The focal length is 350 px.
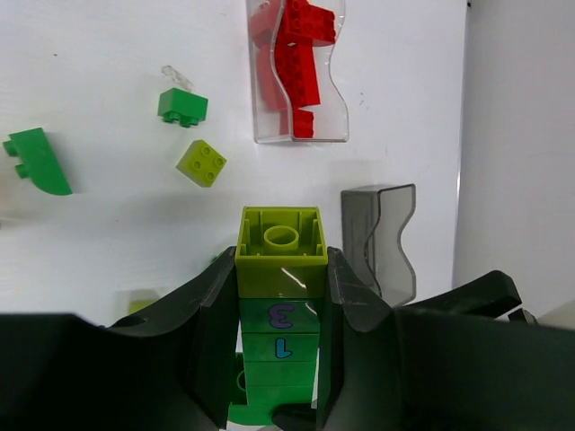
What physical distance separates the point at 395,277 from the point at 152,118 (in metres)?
0.38

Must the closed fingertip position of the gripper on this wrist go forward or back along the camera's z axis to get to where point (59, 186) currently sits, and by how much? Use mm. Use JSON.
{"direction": "forward", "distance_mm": 91}

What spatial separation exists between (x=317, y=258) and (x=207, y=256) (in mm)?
245

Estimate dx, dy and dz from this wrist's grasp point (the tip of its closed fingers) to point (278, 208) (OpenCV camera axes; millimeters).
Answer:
(2, -21, 1)

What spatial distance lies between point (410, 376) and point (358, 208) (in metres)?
0.42

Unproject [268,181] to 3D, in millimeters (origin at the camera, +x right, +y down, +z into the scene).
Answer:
(-21, -41, 391)

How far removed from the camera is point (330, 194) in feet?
1.49

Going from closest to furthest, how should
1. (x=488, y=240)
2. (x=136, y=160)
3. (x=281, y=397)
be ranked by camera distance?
(x=281, y=397) → (x=136, y=160) → (x=488, y=240)

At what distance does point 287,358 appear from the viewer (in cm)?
15.4

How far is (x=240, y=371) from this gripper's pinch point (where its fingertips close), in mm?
68

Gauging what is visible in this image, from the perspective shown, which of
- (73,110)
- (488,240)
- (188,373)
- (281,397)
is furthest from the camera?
(488,240)

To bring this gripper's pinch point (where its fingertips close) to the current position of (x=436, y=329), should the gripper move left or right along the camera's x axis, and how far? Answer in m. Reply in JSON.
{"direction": "right", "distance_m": 0.020}

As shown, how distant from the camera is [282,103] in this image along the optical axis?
0.34 m

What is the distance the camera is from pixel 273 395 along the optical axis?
169 millimetres

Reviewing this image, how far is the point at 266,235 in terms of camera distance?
140 millimetres

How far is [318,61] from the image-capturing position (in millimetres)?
412

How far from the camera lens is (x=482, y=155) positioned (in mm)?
708

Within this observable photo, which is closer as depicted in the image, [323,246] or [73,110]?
[323,246]

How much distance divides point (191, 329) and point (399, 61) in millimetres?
549

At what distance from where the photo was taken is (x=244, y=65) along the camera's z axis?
359 millimetres

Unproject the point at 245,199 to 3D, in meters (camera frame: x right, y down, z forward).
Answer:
(-0.044, -0.020, 0.374)

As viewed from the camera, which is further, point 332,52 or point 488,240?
point 488,240

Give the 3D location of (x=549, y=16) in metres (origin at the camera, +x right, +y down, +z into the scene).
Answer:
(0.460, -0.356, 0.615)

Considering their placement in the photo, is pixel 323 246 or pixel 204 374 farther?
pixel 323 246

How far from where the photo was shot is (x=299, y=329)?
0.14 metres

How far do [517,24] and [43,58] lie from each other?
0.77m

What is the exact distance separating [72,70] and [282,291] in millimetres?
252
